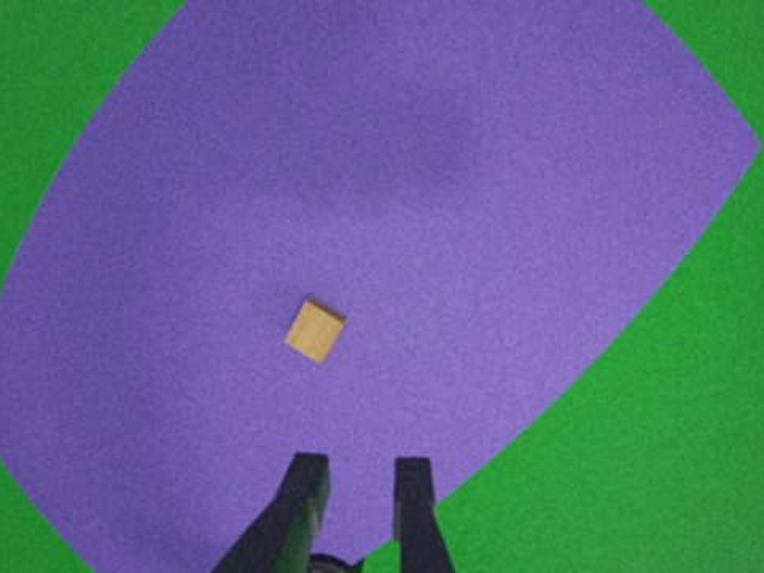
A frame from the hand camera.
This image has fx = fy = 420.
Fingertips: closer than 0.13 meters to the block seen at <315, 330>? No
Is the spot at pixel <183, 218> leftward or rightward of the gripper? Left
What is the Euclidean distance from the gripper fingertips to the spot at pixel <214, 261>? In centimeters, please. 35.4 centimeters
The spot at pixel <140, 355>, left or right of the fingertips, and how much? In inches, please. 11.4 inches to the left
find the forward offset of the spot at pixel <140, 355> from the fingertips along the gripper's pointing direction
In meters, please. 0.302 meters
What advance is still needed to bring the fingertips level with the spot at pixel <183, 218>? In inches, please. 11.9 inches
